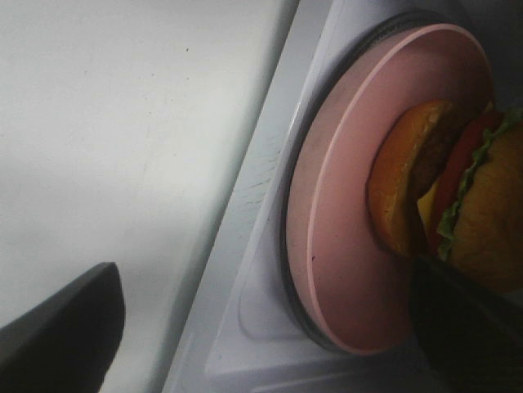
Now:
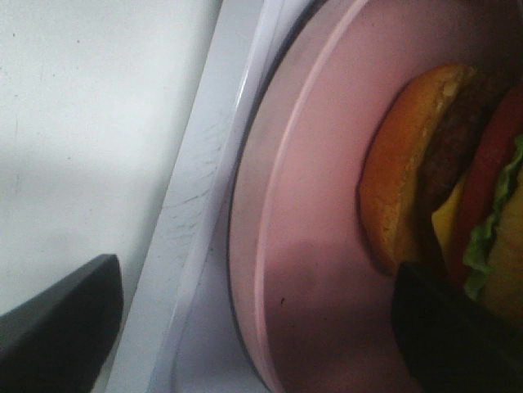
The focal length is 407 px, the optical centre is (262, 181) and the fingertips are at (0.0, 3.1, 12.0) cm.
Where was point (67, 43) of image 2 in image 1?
[181, 80]
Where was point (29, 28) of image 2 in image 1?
[161, 70]
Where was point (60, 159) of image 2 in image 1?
[170, 155]
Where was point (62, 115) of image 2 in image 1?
[174, 126]
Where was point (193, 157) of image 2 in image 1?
[258, 157]
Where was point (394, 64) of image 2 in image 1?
[396, 99]
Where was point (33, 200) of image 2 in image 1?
[152, 181]
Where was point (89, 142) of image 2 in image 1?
[187, 145]
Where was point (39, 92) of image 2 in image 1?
[162, 111]
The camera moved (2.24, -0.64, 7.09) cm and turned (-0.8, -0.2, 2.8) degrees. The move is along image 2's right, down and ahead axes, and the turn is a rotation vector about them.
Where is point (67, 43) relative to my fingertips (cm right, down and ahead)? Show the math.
In image 1: (181, 80)
Lens distortion: small
Without the rotation = (181, 80) rotated by (0.8, 0.2, -2.8) degrees = (177, 78)
Shift in x = 177 − 67 = 110 px
Pixels from centre = 177 − 262 = -85 px
Depth = (focal length × move right − pixels from centre × move ahead) / shift = (407 × 2.24 − (-85) × 7.09) / 110 = (911.68 − (-602.65)) / 110 = 1514.33 / 110 = 13.8 cm
Right of the camera = (x − centre x) × depth / focal length = (67 − 262) × 13.8 / 407 = -6.6 cm
Down from the camera = (y − centre y) × depth / focal length = (43 − 181) × 13.8 / 407 = -4.7 cm
From the fingertips = (right, down, depth) − fingertips = (-6.6, -4.7, 13.8) − (0.0, 3.1, 12.0) = (-6.6, -7.8, 1.8) cm
Would closing now pinch that exact spot? no
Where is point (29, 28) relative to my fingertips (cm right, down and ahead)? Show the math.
In image 1: (161, 70)
Lens distortion: small
Without the rotation = (161, 70) rotated by (0.8, 0.2, -2.8) degrees = (157, 69)
Shift in x = 157 − 29 = 128 px
Pixels from centre = 157 − 262 = -105 px
Depth = (focal length × move right − pixels from centre × move ahead) / shift = (407 × 2.24 − (-105) × 7.09) / 128 = (911.68 − (-744.45)) / 128 = 1656.13 / 128 = 12.9 cm
Right of the camera ≈ -7.2 cm
Down from the camera ≈ -4.8 cm
From the fingertips = (right, down, depth) − fingertips = (-7.2, -4.8, 12.9) − (0.0, 3.1, 12.0) = (-7.2, -7.9, 0.9) cm
Would closing now pinch that exact spot? no
